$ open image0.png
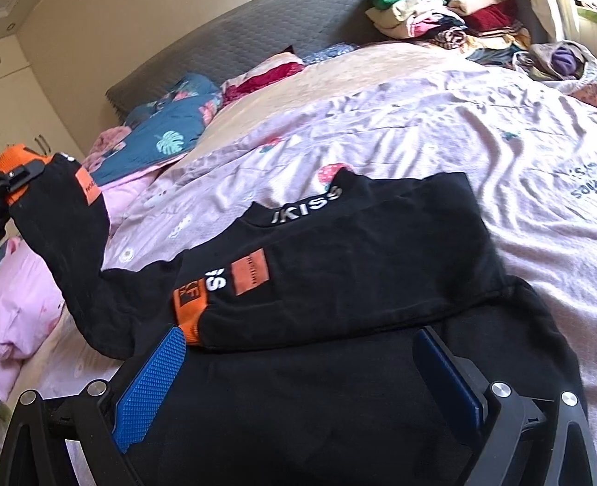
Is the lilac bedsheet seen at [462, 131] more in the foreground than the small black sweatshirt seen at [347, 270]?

no

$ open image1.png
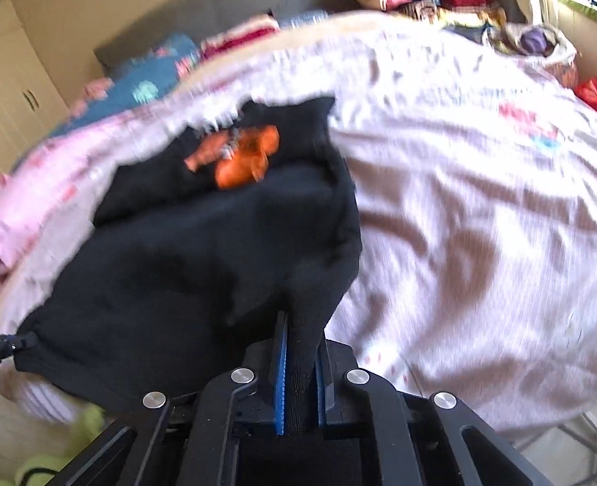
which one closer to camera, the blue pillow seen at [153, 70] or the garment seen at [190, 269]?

Pretty sure it's the garment.

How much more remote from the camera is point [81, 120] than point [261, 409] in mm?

I'd say 713 millimeters.

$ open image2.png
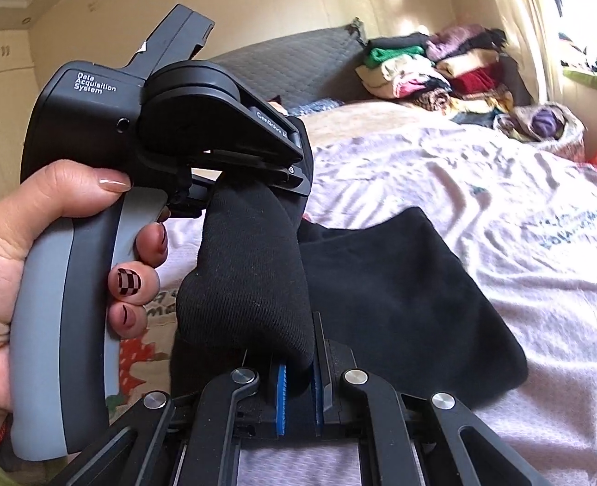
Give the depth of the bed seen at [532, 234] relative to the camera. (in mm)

It's 241 millimeters away.

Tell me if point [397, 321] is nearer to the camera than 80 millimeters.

no

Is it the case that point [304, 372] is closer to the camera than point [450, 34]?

yes

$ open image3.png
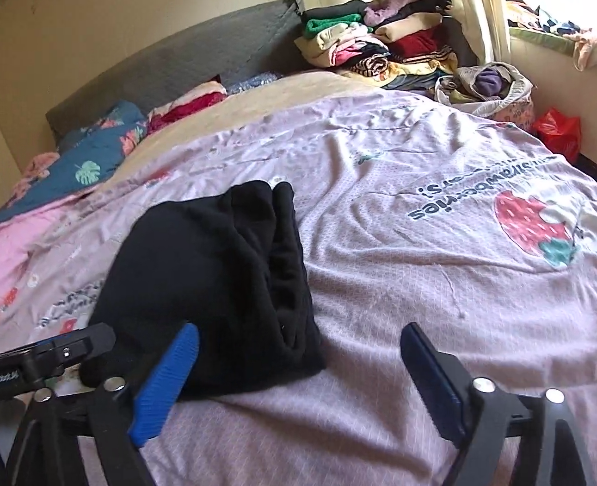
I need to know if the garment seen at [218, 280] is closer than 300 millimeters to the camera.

yes

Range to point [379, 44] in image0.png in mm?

It's 1299 millimeters away.

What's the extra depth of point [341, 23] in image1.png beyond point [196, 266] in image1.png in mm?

It's 843 millimeters farther away.

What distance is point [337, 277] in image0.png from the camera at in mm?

Its depth is about 254 millimeters.

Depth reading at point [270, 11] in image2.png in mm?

It's roughly 1660 millimeters from the lens.

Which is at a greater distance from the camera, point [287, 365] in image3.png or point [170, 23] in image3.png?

Point [170, 23] in image3.png is more distant.

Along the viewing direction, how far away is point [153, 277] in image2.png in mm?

I'd say 100 millimeters.

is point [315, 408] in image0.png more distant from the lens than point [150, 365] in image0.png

yes

